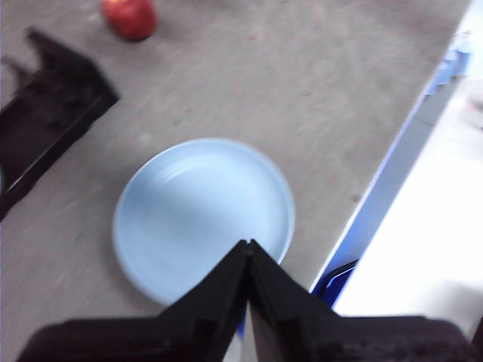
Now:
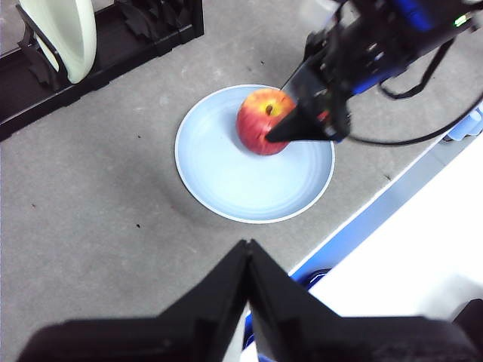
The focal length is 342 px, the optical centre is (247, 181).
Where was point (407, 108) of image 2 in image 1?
[354, 112]
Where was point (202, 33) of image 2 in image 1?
[117, 99]
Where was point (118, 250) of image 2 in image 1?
out of view
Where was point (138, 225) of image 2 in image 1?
hidden
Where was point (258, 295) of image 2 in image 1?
on the gripper
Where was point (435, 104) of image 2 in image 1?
[383, 99]
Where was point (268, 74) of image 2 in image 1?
[198, 122]
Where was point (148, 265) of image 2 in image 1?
out of view
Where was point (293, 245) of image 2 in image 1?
hidden
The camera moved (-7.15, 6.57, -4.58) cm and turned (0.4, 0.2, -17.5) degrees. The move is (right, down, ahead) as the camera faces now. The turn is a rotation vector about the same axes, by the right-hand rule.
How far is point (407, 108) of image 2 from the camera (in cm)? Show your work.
Same point in image 1: (354, 112)
Lens distortion: small
Corrected for the turn = (354, 112) rotated by (-0.4, -0.2, 17.5) degrees = (368, 150)
Disparity in y = 150 - 108 = 42 px
Pixels from centre = 150 - 181 = -31 px
Depth = (focal length · move down - pixels from centre · move ahead) / disparity = (342 · 6.57 - (-31) · (-4.58)) / 42 = (2246.94 - 141.98) / 42 = 2104.96 / 42 = 50.1 cm
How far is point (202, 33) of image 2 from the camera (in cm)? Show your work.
Same point in image 1: (117, 99)
Lens distortion: small
Corrected for the turn = (117, 99) rotated by (-0.4, -0.2, 17.5) degrees = (146, 66)
Disparity in x = 146 - 202 = -56 px
Pixels from centre = 146 - 247 = -101 px
Depth = (focal length · move right - pixels from centre · move ahead) / disparity = (342 · (-7.15) - (-101) · (-4.58)) / (-56) = (-2445.3 - 462.58) / (-56) = -2907.88 / (-56) = 51.9 cm
